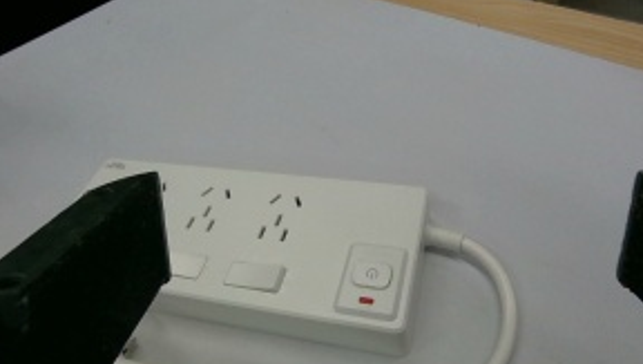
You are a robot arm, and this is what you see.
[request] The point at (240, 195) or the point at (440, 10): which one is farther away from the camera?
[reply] point at (440, 10)
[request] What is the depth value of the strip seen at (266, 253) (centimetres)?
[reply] 25.3
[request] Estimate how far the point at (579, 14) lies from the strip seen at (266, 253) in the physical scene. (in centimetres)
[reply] 37.4
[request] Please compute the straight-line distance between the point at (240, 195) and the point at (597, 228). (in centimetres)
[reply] 19.8
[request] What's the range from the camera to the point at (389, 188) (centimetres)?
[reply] 26.8
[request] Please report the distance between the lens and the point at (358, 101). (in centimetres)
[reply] 36.3
